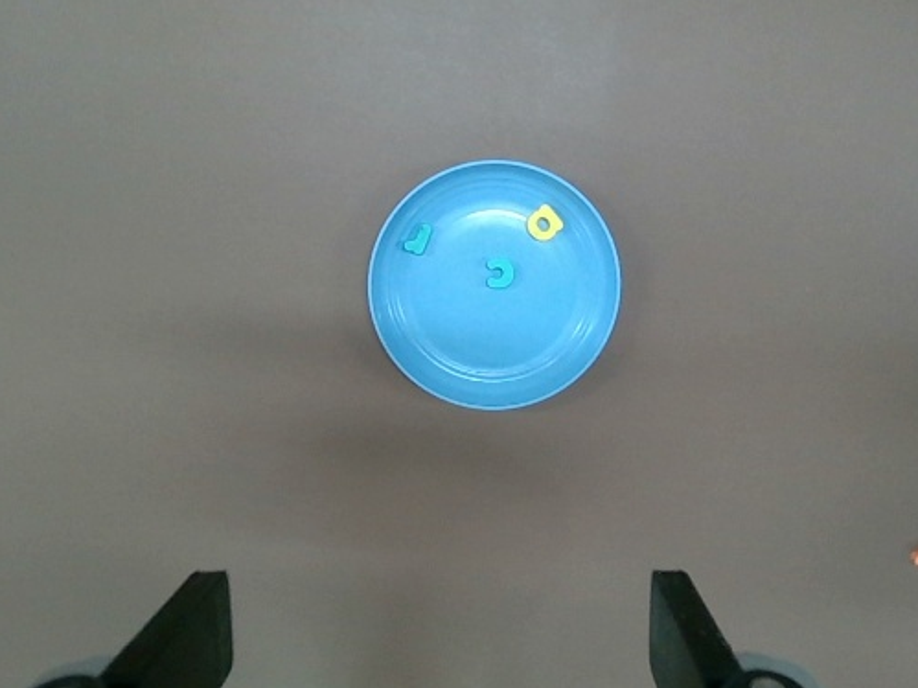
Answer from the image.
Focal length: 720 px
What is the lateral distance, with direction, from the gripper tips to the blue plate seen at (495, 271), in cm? right by 1.6
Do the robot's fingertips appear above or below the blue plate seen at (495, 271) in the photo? below
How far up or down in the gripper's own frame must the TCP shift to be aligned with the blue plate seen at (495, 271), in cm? up by 6.3
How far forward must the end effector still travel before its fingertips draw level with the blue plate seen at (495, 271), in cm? 41.8
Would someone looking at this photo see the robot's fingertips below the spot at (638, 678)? no
